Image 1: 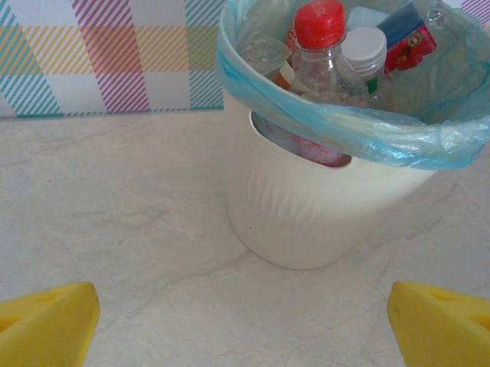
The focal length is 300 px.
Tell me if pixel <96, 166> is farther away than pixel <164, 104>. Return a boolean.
False

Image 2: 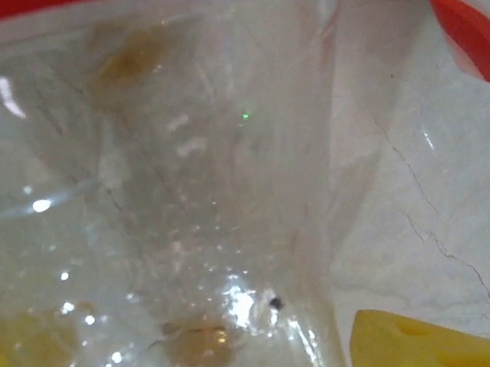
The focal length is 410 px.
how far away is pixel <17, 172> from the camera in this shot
8.2 centimetres.

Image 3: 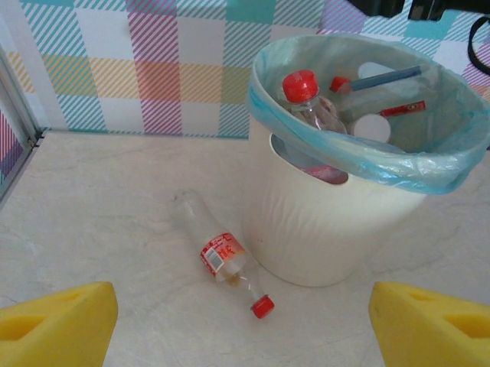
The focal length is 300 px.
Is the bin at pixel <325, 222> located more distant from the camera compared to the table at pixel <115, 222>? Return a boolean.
False

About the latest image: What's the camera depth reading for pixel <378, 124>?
31.7 centimetres.

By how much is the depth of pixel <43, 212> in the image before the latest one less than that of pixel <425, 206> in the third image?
54.6 centimetres.

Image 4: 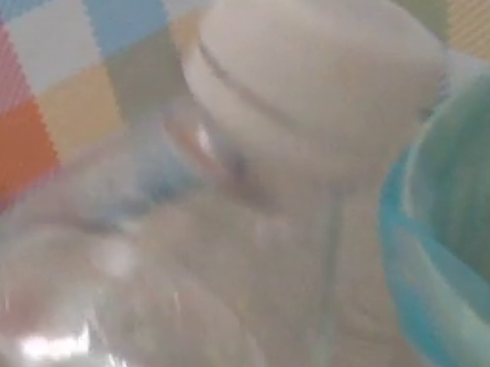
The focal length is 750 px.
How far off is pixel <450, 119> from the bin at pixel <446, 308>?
12.3 centimetres.

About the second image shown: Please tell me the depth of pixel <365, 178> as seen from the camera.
10.9 centimetres.

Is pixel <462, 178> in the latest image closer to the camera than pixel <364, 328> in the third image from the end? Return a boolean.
False

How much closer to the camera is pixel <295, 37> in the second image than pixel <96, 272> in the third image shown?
37.0 centimetres.

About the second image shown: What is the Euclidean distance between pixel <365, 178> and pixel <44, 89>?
8.0 centimetres.

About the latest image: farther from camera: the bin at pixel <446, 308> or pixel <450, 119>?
Pixel <450, 119>.

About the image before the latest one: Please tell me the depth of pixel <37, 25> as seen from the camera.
53.4 centimetres.

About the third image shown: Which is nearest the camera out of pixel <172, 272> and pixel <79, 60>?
Pixel <172, 272>.

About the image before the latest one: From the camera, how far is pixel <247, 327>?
42.9 centimetres.

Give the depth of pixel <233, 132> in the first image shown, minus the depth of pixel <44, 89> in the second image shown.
22.4 centimetres.

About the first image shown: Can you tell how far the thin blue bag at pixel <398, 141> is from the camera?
19.9 centimetres.

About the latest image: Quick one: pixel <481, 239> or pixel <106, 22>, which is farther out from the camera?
Pixel <106, 22>.

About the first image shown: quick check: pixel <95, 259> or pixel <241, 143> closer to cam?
Pixel <241, 143>.

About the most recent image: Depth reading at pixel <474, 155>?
41.5 centimetres.

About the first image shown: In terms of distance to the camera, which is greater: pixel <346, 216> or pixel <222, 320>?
Pixel <222, 320>.

